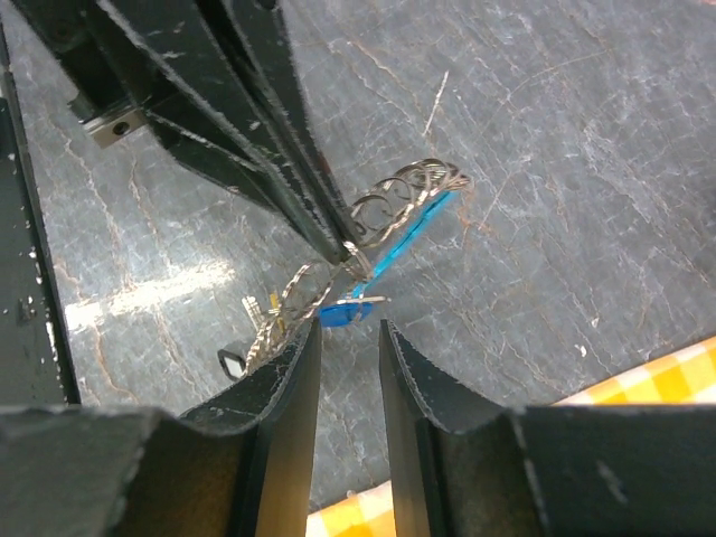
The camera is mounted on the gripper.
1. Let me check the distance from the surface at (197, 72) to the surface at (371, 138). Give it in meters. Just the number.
0.250
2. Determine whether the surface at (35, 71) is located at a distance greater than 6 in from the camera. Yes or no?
Yes.
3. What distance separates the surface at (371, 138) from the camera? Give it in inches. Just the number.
13.7
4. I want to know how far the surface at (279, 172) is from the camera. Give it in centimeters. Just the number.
12.8
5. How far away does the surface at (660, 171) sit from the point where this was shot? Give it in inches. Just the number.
14.8
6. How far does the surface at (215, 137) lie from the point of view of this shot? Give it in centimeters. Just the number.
14.1
